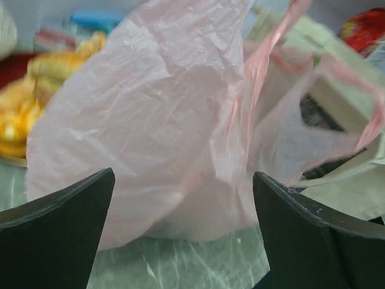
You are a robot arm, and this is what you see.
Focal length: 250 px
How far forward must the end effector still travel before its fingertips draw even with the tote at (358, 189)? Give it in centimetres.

12.5cm

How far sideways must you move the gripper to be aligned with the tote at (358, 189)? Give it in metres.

right by 0.277m

